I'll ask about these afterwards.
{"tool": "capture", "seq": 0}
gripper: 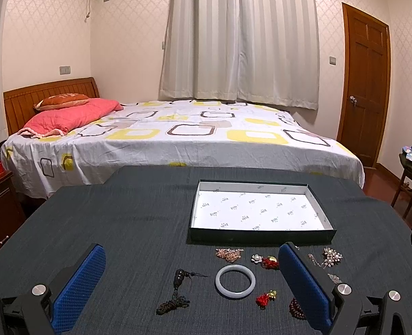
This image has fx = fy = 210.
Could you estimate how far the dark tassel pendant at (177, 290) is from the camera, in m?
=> around 0.297 m
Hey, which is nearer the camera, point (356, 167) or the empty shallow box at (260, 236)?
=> the empty shallow box at (260, 236)
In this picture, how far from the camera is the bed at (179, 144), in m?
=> around 0.821 m
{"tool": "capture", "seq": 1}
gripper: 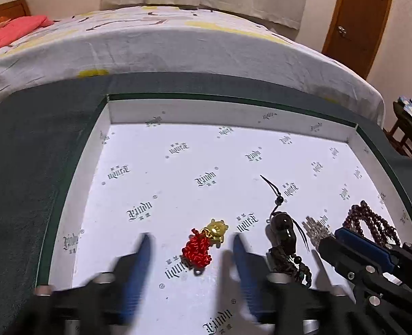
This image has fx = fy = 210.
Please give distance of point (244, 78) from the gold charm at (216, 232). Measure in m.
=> around 0.350 m
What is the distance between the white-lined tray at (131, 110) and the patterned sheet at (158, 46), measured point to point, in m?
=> around 0.251 m
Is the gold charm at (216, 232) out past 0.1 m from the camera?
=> yep
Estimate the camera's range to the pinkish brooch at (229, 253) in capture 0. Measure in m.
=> around 0.374 m
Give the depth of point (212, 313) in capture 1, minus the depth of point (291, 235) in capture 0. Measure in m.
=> -0.291 m
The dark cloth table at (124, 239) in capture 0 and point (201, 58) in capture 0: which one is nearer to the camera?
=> the dark cloth table at (124, 239) in capture 0
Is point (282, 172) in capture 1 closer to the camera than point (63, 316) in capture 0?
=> nope
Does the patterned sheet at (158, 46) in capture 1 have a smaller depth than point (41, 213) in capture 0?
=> yep
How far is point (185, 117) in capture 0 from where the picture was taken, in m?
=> around 1.321 m
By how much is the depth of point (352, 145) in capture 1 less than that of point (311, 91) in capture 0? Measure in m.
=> 1.680 m
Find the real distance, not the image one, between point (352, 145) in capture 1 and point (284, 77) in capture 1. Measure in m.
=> around 0.241 m
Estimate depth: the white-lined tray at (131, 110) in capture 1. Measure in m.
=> around 0.200 m
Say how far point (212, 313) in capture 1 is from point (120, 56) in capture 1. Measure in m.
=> around 0.446 m
